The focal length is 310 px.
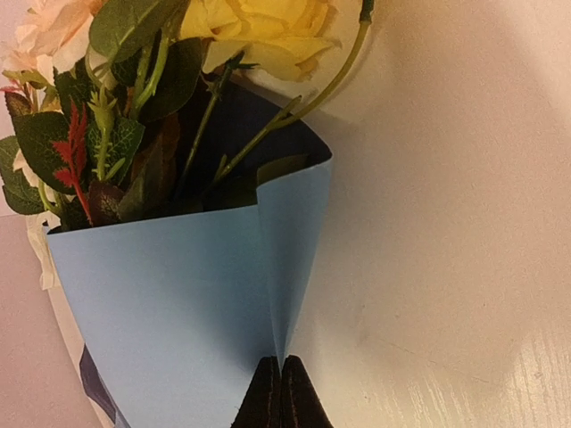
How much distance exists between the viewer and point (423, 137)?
3.46 inches

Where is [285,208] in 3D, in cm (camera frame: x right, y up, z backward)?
(0.2, 0.2, -9.2)

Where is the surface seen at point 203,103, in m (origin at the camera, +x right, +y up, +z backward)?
(-0.031, 0.046, -0.119)

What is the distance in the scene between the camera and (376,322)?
0.11m

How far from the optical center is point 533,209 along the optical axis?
0.07 m

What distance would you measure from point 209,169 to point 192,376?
0.277ft

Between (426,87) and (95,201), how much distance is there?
0.400 feet

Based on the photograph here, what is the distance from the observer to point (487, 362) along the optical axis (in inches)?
3.17

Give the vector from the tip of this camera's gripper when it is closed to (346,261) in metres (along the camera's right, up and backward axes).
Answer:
(0.023, 0.034, -0.017)

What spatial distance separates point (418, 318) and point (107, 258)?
11.4cm

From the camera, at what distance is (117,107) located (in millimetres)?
96

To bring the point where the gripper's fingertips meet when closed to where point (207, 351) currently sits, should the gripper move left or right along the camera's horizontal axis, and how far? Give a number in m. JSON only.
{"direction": "left", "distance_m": 0.027}

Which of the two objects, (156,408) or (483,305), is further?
(156,408)

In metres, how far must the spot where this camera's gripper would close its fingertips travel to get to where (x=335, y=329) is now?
0.03

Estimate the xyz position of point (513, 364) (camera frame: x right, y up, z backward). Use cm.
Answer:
(7.9, -5.1, -7.4)

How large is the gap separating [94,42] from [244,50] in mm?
51

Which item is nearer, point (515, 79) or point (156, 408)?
point (515, 79)

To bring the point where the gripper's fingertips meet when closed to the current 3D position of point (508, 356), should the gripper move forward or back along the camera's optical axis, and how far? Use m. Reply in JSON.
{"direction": "back", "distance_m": 0.018}

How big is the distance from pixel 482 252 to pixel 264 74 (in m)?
0.11

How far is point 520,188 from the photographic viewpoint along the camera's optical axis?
7.1 cm

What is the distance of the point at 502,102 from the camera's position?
70 mm

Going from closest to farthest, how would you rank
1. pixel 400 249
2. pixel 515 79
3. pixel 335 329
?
pixel 515 79, pixel 400 249, pixel 335 329

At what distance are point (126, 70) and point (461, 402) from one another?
17.4cm

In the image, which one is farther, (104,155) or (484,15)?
(104,155)

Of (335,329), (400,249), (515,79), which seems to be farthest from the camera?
(335,329)

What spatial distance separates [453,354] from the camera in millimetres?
88

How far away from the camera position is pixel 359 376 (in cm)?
11.3
